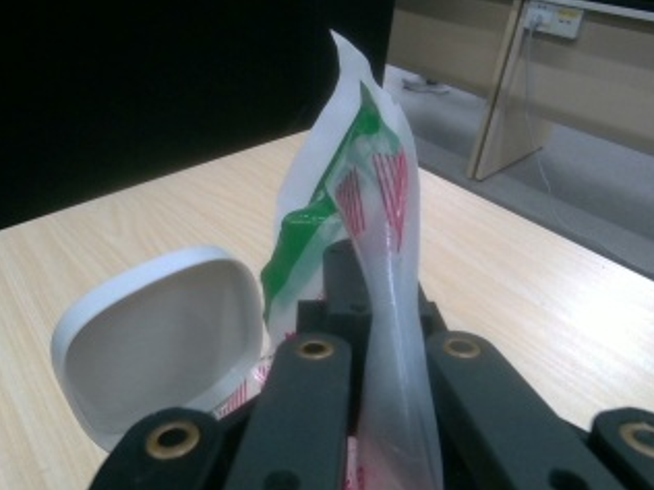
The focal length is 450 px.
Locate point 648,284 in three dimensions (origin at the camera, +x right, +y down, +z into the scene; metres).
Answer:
(0.307, 0.037, 0.433)

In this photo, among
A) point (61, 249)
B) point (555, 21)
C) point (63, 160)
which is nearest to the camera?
point (61, 249)

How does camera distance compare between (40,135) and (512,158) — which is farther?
(512,158)

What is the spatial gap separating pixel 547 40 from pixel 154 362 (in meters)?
1.714

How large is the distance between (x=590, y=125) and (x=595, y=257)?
1.307 metres

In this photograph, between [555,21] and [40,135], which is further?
[555,21]

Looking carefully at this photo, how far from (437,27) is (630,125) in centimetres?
77.0

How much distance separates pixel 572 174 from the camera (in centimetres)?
199.7

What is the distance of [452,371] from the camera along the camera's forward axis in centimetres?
6.7

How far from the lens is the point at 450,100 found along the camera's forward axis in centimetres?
258.2

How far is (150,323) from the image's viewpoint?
15.0cm

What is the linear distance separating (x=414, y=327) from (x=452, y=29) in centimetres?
189.3

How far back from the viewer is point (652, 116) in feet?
4.594

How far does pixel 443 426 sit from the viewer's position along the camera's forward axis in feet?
0.209

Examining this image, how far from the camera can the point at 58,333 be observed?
0.133m

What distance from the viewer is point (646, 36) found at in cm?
131.1

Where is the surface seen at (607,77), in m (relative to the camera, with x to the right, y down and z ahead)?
(0.886, -0.531, 1.430)

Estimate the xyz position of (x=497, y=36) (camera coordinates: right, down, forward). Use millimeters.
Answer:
(605, -742, 1599)

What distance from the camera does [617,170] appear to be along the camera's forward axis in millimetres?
2051

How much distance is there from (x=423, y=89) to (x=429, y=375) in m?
2.837

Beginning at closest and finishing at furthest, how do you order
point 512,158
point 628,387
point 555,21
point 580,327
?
point 628,387 → point 580,327 → point 555,21 → point 512,158

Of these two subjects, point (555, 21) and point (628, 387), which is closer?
point (628, 387)

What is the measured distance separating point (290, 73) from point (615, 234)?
4.585ft
